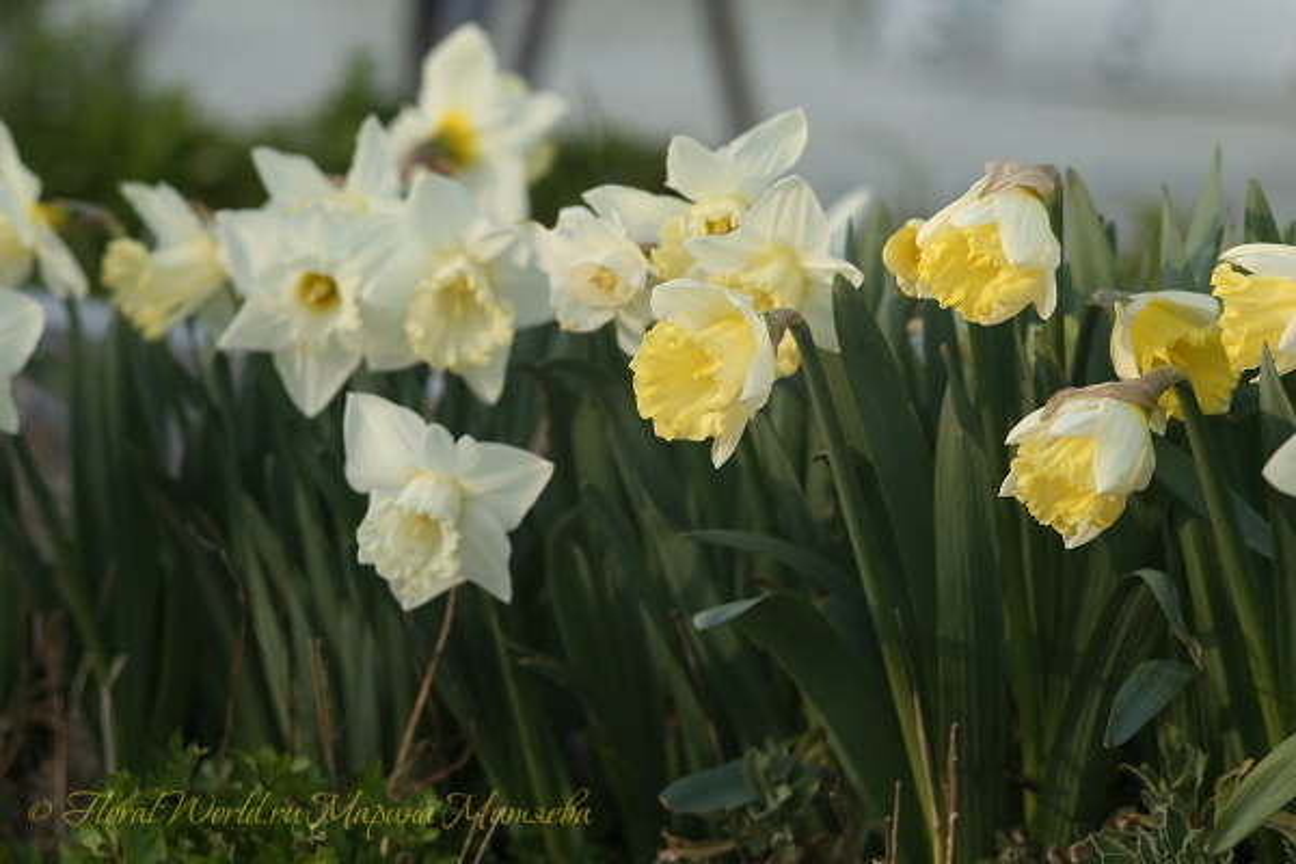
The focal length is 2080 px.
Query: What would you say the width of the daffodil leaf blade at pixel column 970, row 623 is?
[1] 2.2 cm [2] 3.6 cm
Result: 1
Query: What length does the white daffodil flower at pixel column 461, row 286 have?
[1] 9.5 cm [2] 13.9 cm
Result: 1
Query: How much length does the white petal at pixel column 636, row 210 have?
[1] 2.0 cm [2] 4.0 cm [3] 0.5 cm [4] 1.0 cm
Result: 2
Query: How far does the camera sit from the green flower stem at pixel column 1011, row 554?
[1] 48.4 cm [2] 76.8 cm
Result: 2
